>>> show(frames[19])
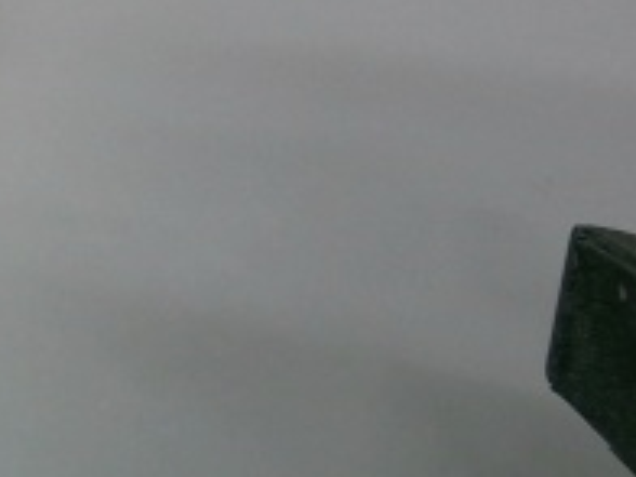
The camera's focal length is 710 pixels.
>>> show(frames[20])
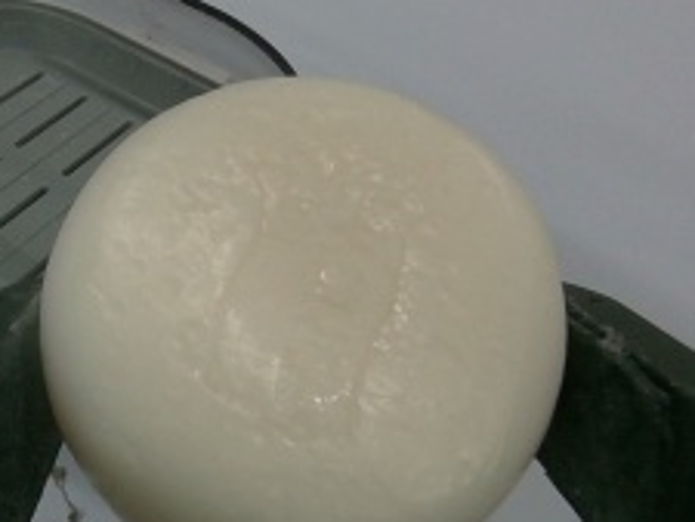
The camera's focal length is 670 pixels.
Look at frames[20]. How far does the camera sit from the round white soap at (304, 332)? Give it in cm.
I'd say 6.4 centimetres.

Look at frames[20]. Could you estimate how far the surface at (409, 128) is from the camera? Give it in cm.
Approximately 7.4 centimetres.

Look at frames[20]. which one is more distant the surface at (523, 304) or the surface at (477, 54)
The surface at (477, 54), it's more distant.

